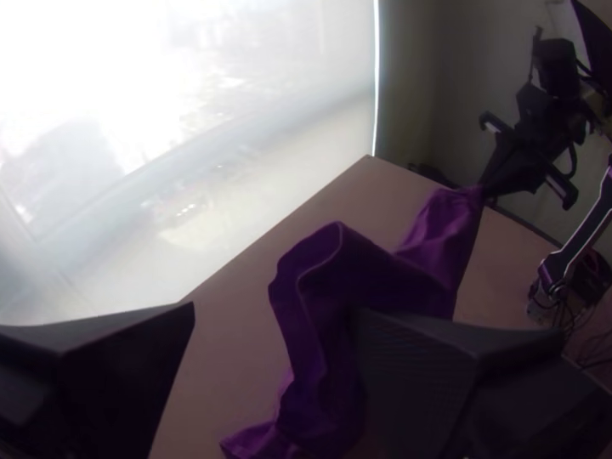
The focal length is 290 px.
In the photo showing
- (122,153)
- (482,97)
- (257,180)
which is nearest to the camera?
(122,153)

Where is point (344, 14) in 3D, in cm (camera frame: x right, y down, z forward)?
(15.6, -72.3, 79.0)

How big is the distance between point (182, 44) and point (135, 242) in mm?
460

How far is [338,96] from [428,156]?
1354 millimetres

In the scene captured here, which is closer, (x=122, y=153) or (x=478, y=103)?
(x=122, y=153)

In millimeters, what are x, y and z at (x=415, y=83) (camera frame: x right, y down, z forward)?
(618, -787, 1385)

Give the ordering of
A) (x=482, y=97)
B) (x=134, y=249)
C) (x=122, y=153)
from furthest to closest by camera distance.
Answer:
(x=482, y=97) > (x=134, y=249) > (x=122, y=153)

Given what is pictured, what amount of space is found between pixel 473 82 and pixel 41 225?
215.5cm

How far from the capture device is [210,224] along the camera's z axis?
758 millimetres

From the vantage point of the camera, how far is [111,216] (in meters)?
0.523

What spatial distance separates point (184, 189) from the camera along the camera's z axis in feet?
2.134

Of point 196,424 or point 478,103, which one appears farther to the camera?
point 478,103

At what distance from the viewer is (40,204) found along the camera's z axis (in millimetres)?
377

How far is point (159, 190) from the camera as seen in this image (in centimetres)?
59.8

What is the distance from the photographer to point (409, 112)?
1.457m

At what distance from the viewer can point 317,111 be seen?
2.977 ft

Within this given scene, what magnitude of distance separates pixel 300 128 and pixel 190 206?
420 mm

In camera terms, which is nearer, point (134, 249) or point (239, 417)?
point (239, 417)

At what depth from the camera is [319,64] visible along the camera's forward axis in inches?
31.97

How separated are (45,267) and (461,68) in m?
2.180

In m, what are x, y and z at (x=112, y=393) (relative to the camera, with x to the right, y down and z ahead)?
(-0.049, 0.043, 0.055)

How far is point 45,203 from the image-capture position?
38.7cm

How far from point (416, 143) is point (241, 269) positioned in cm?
152.9
